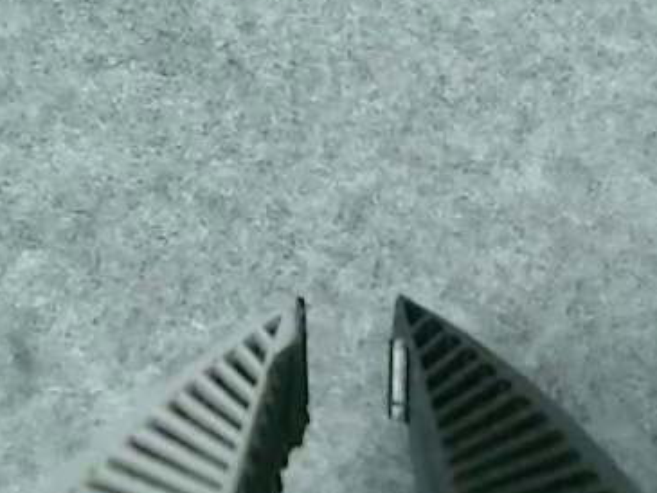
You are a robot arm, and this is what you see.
Input: Report the depth value at the spot at (377, 134).
Output: approx. 18.9 centimetres
Input: How far off is the spot at (45, 209) from the spot at (420, 117)?
Output: approx. 8.8 centimetres
Input: Let me know the depth of the spot at (562, 376).
Output: approx. 17.1 centimetres
Input: How much more remote from the camera is the spot at (243, 233) than the spot at (177, 448)?
Output: approx. 8.8 centimetres
